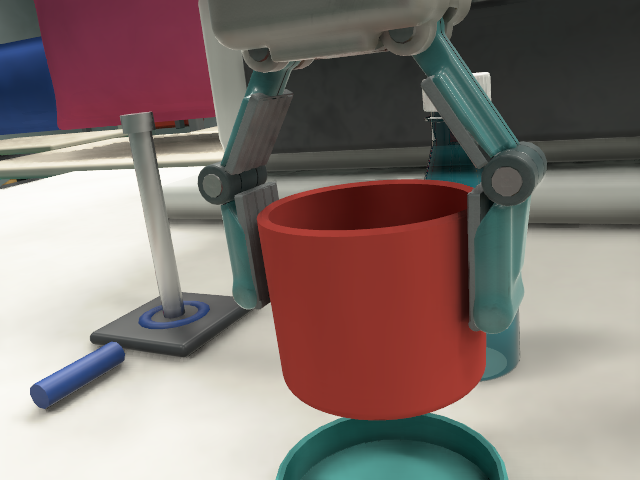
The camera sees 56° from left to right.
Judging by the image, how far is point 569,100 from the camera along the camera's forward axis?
0.57m

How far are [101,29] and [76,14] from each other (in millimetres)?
150

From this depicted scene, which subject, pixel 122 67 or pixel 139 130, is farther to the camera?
pixel 122 67

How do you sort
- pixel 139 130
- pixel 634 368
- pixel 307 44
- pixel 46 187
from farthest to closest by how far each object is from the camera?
pixel 46 187 > pixel 139 130 > pixel 634 368 > pixel 307 44

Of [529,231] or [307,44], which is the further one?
[529,231]

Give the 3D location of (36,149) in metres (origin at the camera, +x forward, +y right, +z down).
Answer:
(3.932, -1.854, -0.592)

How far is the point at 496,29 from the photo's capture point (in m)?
0.58

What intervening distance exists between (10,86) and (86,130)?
1.63 m

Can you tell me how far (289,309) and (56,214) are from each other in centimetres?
87.4

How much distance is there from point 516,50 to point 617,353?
1.123ft

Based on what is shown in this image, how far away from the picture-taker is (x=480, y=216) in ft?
0.58

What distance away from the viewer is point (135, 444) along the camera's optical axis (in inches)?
12.07

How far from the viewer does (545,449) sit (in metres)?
0.27

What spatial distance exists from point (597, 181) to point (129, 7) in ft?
7.41

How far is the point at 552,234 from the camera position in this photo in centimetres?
56.7

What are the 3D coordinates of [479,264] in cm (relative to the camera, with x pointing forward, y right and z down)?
(17.9, 4.8, 0.7)

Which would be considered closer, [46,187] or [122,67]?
[46,187]

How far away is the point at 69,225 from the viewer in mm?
867

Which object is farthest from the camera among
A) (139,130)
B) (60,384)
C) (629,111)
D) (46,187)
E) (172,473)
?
(46,187)

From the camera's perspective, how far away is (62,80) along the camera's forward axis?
273.0 cm

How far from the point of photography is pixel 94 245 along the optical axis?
2.401 ft

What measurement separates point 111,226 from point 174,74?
174.2 centimetres

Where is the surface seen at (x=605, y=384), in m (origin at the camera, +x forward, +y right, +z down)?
(0.311, 0.148, 0.075)
